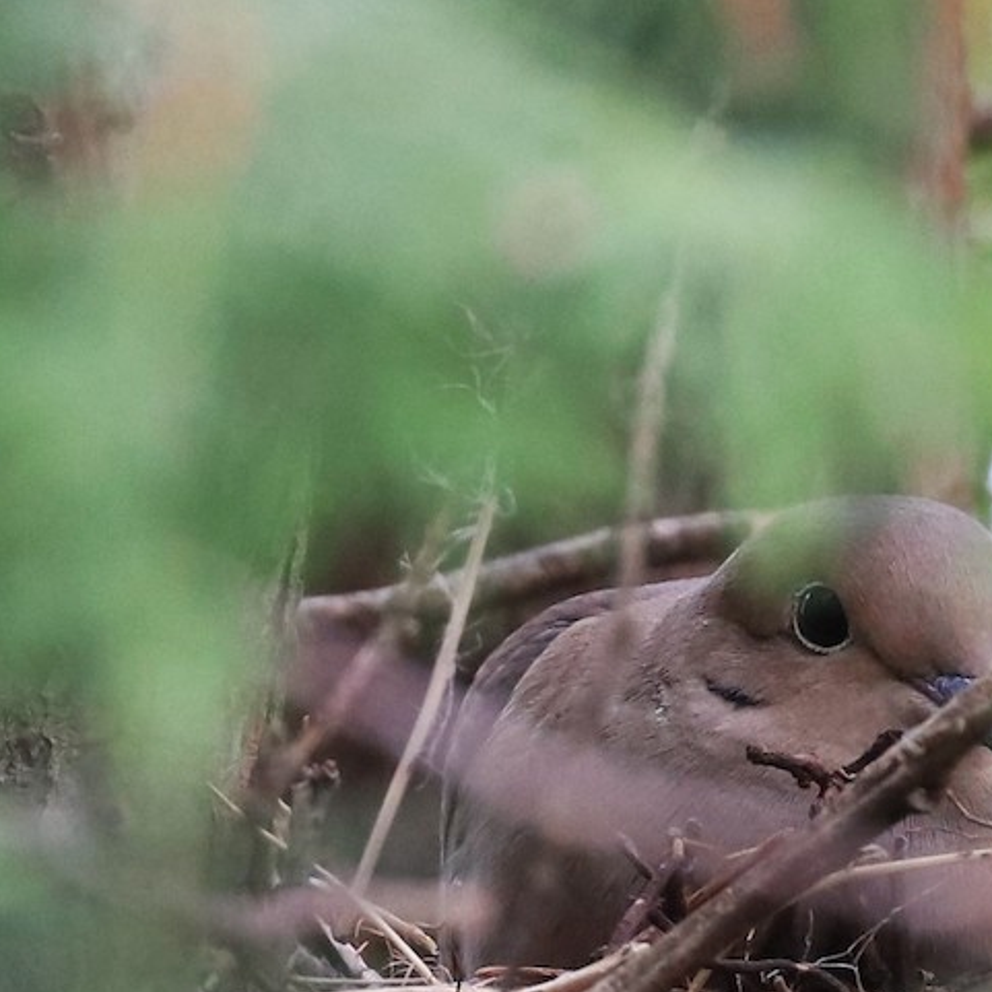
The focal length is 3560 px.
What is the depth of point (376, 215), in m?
0.259
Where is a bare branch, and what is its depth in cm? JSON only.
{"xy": [537, 572], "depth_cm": 45.3}
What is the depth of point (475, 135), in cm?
26.1
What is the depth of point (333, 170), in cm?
26.1
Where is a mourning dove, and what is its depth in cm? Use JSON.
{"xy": [795, 722], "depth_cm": 46.7}
